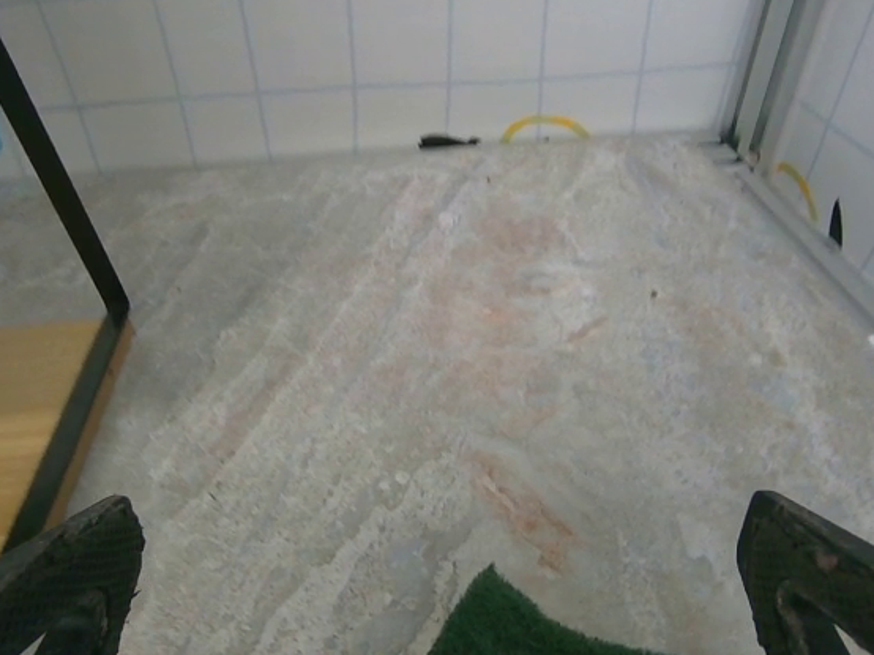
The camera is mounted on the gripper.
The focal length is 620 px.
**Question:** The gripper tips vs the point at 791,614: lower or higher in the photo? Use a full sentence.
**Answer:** The gripper tips are higher in the photo.

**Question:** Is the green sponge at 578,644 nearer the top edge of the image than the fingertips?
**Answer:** No.

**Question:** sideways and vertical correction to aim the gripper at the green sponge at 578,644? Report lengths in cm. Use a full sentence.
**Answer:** Getting the TCP in line with the green sponge at 578,644 takes 4.0 cm to the right and 9.0 cm down.

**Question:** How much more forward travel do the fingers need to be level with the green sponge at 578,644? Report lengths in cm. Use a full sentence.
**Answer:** The approach depth from the fingertips to the green sponge at 578,644 is about 4.4 cm.

